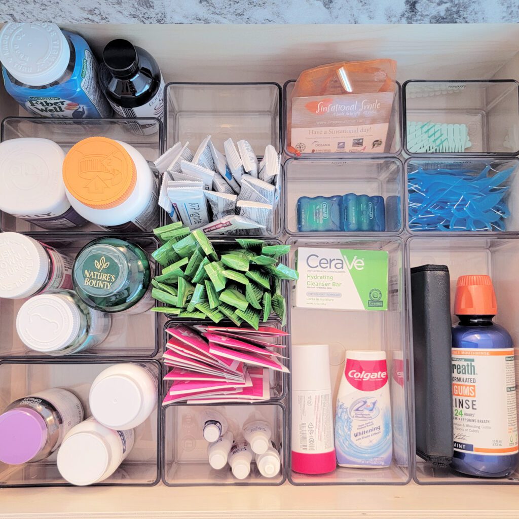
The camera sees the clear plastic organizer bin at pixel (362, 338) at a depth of 78.9 cm.
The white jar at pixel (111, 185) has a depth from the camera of 64.1 cm.
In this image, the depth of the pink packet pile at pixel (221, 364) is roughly 67.8 cm.
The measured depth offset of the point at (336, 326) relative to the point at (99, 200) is 14.9 cm.
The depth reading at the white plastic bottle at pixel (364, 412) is 74.4 cm.
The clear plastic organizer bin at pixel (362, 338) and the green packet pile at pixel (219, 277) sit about 21.6 cm from each other.
